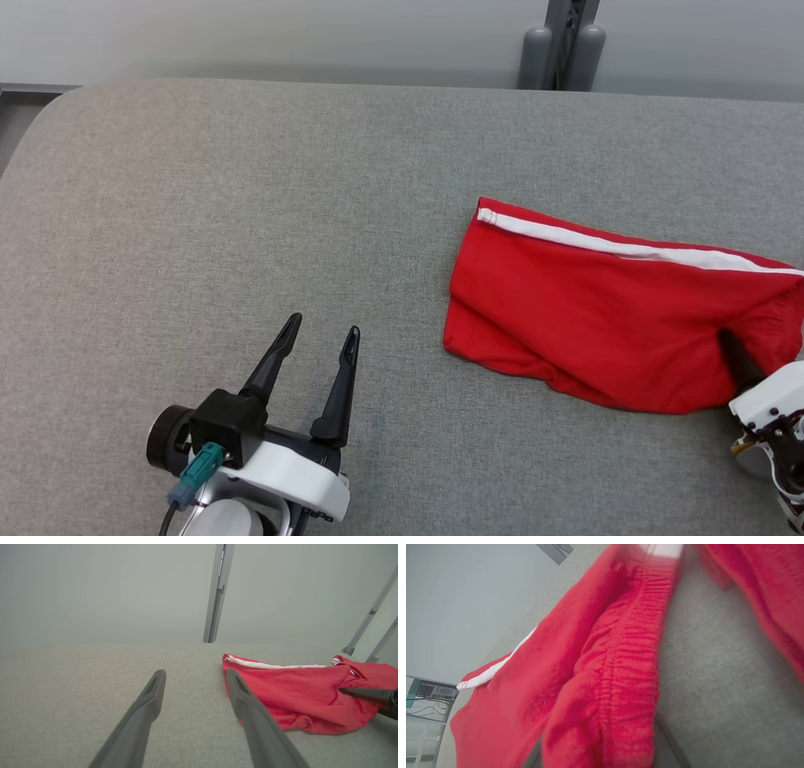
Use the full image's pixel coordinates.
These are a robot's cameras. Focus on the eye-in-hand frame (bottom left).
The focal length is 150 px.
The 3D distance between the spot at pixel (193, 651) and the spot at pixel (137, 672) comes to 14.3 cm.
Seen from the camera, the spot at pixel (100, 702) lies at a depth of 21.7 cm.
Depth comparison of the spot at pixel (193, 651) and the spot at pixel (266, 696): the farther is the spot at pixel (193, 651).
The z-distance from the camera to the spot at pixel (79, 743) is 16.5 cm.
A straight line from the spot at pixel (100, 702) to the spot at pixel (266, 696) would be 24.3 cm long.
